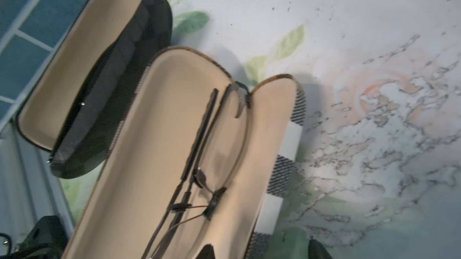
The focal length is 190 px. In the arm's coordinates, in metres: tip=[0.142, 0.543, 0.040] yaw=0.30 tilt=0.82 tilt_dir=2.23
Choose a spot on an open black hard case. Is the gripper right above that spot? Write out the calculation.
Open black hard case: at (129, 55)
Going straight down, the gripper lands at: (274, 239)
Error right in the picture ≈ -0.089 m
Error up in the picture ≈ 0.114 m
Picture right, in the arm's axes = (cos(yaw), sin(yaw)) = (cos(0.30), sin(0.30)) = (0.955, 0.296)
Picture up, in the arm's axes = (-sin(yaw), cos(yaw)) = (-0.296, 0.955)
Move = error right · picture right + error up · picture up = -0.089 · (0.955, 0.296) + 0.114 · (-0.296, 0.955) = (-0.119, 0.083) m
Target = tip + move = (0.142, 0.543) + (-0.119, 0.083) = (0.023, 0.626) m
Distance to move = √((-0.119)² + 0.083²) = 0.145 m
Lined up (within 0.02 m)? 0.145 ≥ 0.02, so no
